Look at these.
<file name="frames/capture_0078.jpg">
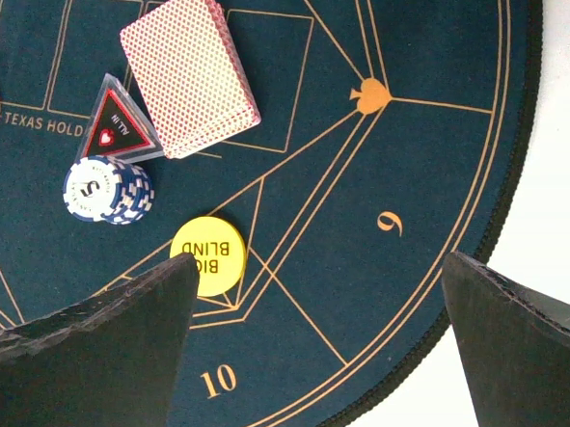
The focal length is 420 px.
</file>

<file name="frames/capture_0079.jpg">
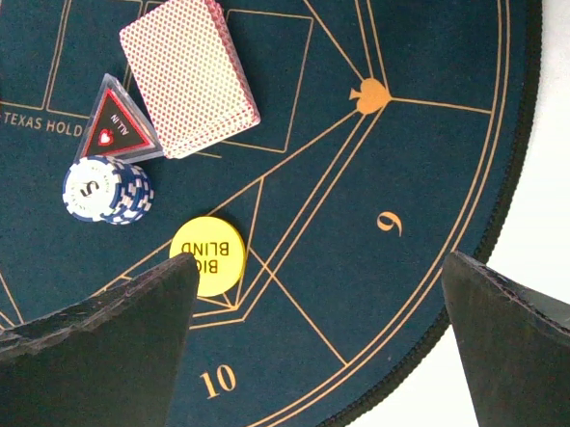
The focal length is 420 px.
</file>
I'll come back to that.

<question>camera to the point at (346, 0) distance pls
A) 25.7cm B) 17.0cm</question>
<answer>A</answer>
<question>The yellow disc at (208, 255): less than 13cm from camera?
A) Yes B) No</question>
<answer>B</answer>
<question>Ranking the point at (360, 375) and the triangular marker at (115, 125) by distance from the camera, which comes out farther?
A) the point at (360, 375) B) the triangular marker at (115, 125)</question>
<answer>B</answer>
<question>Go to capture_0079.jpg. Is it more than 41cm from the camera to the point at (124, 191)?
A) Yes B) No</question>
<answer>B</answer>
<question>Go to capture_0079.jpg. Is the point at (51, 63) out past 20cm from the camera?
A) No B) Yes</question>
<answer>B</answer>
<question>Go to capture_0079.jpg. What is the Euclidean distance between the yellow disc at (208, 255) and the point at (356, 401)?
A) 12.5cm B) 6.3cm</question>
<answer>A</answer>
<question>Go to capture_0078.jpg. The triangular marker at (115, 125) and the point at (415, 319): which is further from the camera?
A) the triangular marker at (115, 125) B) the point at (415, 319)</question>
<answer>A</answer>
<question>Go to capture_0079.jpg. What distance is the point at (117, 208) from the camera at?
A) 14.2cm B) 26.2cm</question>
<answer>B</answer>
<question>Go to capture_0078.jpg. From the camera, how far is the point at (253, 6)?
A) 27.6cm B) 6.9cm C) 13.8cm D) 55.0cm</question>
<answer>A</answer>
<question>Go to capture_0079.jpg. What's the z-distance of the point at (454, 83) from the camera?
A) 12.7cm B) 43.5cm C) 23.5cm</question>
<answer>C</answer>
